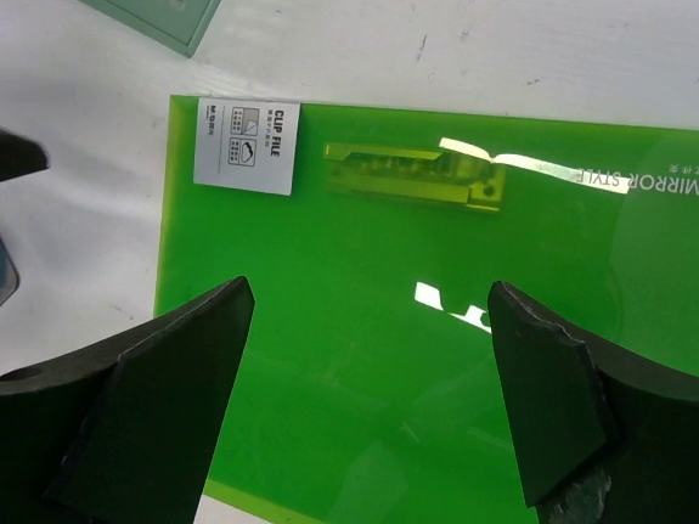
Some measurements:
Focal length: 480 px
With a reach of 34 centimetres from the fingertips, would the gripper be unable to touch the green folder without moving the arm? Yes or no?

no

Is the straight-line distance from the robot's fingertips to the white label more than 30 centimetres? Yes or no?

no

